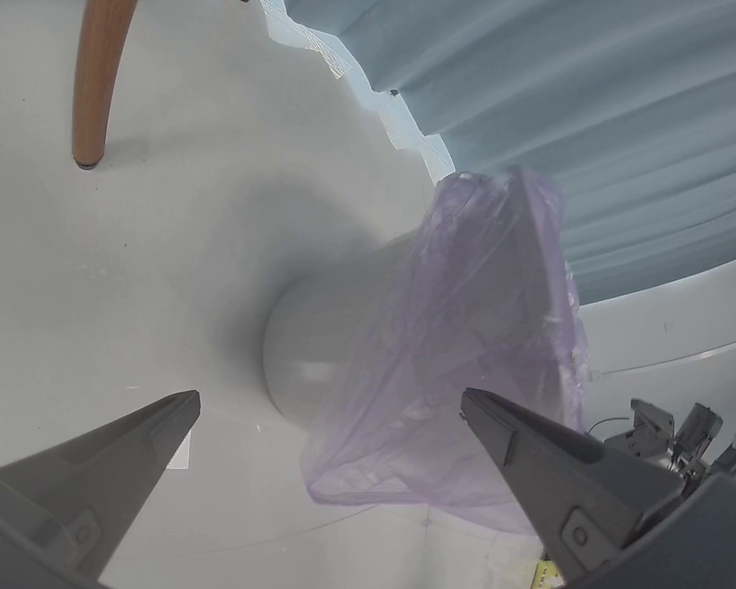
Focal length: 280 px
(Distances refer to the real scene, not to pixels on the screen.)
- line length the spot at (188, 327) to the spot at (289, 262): 5.2 inches
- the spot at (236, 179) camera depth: 10.3 inches
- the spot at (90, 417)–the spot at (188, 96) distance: 12.7 inches
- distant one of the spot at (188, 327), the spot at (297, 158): the spot at (297, 158)
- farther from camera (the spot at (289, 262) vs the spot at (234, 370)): the spot at (289, 262)
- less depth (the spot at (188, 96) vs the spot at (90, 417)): the spot at (90, 417)
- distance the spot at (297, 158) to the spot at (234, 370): 10.7 inches
